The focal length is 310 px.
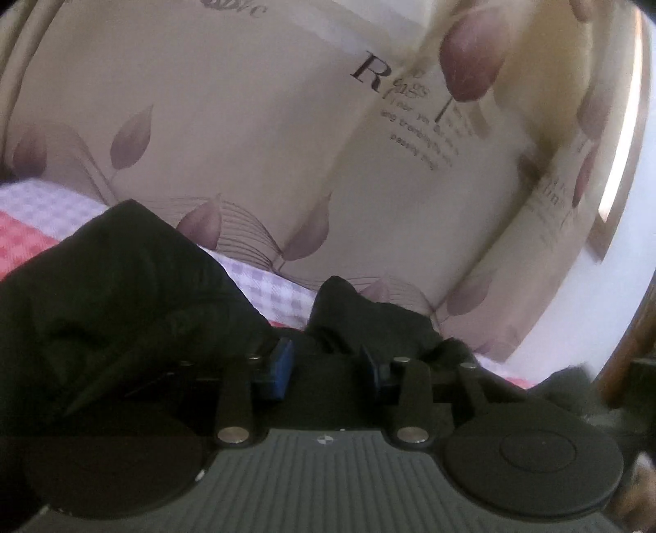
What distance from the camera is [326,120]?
32.7 centimetres

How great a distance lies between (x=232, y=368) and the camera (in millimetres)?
89

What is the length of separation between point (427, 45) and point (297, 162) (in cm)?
21.3

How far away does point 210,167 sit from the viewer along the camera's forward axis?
334 mm

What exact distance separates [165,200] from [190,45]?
0.649ft

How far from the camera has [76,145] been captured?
0.271 metres

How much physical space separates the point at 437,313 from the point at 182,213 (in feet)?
1.289

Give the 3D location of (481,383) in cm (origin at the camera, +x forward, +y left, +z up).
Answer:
(8.1, -4.9, -3.5)

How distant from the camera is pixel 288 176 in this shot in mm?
350

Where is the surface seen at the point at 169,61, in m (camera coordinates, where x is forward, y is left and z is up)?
(0.257, 0.180, 0.244)

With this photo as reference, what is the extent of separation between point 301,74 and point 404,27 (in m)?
0.146

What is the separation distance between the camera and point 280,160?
34.1 cm

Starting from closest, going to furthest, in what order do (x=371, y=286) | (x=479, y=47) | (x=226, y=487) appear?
(x=226, y=487) → (x=479, y=47) → (x=371, y=286)

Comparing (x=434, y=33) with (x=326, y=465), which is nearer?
(x=326, y=465)

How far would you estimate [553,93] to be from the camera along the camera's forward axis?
305 mm

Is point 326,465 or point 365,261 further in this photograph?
point 365,261

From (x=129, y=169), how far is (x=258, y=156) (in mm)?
172

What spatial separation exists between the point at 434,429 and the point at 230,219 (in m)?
0.349

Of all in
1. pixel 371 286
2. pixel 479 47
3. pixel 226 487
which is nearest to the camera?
pixel 226 487

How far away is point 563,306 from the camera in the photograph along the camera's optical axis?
0.507 metres

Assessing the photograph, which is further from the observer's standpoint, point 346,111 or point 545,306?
point 545,306

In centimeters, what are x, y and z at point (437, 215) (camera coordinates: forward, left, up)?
(37.7, -14.9, 7.3)

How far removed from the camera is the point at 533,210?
0.361 meters
